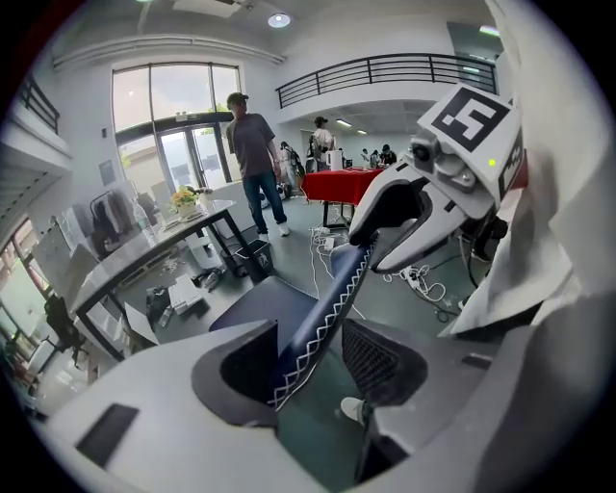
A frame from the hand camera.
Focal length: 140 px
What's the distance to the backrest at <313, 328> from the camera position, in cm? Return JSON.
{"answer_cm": 9.4}
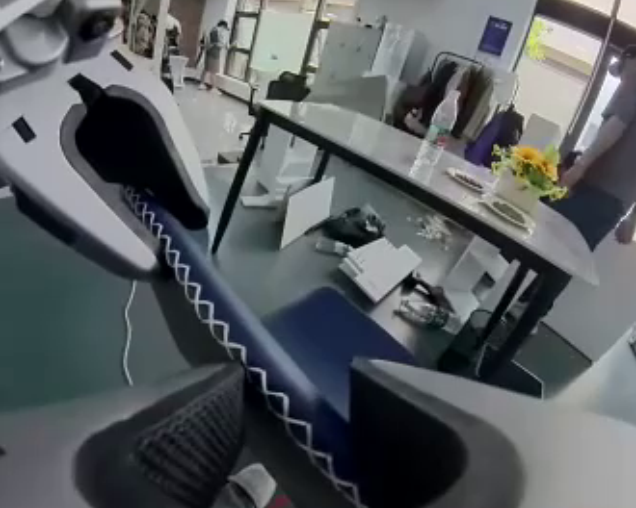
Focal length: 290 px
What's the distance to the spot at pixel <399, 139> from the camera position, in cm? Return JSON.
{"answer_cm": 104.4}
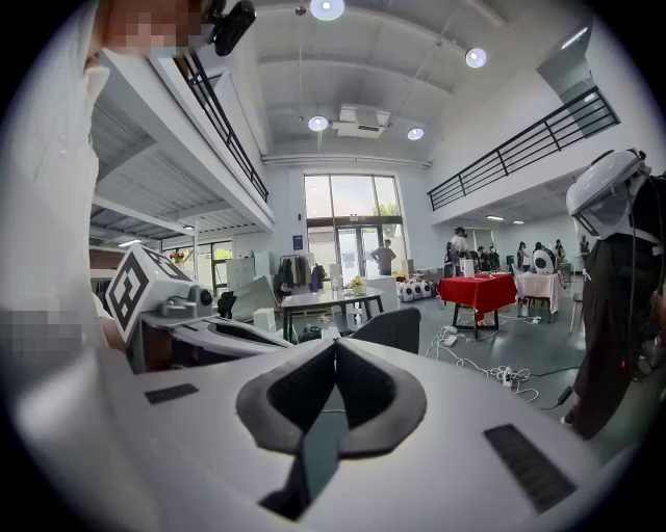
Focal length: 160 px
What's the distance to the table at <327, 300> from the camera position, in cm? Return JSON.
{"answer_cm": 162.9}
